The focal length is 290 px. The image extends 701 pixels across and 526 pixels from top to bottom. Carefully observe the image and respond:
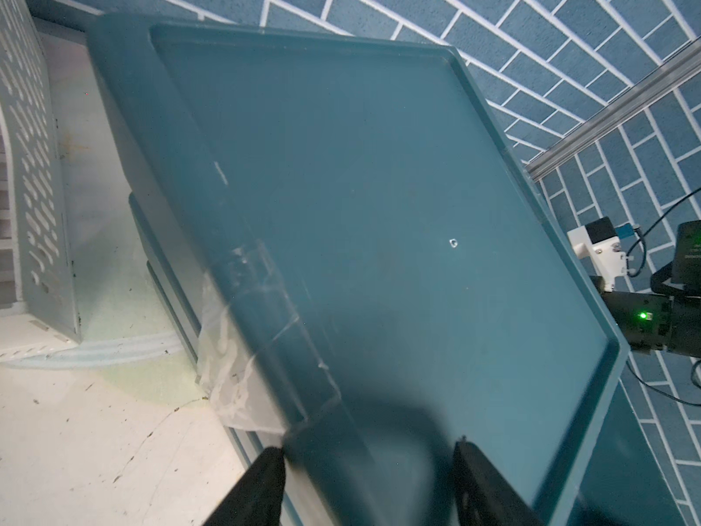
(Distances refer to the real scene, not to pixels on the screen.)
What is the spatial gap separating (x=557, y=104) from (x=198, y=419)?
712 millimetres

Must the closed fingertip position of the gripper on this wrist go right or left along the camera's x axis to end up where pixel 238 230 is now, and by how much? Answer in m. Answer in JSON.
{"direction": "left", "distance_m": 0.037}

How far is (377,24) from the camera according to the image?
1.223 ft

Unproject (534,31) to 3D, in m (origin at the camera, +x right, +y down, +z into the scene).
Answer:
(0.255, -0.297, 0.403)

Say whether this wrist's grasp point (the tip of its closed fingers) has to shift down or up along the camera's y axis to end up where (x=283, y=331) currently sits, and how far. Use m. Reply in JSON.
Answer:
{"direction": "up", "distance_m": 0.038}

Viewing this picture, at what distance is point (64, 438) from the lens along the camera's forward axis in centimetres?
21.6

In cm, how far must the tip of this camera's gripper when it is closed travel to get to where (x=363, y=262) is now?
5.6

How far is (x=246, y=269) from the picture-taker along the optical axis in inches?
3.13

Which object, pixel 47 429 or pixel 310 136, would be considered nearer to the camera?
pixel 310 136

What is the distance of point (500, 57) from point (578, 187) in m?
0.352

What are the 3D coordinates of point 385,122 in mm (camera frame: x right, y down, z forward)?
(16, -59, 136)

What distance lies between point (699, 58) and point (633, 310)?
1.500ft

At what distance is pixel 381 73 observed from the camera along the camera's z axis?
149 mm

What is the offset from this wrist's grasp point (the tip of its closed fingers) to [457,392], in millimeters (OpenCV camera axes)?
(31, -12, 7)

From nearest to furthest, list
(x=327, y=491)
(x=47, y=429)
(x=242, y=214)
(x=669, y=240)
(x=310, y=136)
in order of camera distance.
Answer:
(x=327, y=491) < (x=242, y=214) < (x=310, y=136) < (x=47, y=429) < (x=669, y=240)

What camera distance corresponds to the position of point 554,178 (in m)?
0.653

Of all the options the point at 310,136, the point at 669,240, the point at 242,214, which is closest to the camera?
the point at 242,214

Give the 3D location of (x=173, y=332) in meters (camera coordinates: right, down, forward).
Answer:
(-0.152, 0.057, 0.264)

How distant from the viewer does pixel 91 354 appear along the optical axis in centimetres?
23.8

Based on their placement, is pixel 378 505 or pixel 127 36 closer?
pixel 378 505

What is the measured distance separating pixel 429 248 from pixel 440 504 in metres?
0.081

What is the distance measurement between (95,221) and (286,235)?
0.267 meters

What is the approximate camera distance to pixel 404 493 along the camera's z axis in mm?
76

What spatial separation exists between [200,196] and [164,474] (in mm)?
246

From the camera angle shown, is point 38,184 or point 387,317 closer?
point 387,317

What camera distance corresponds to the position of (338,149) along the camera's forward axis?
4.58 inches

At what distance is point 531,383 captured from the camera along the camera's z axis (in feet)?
0.404
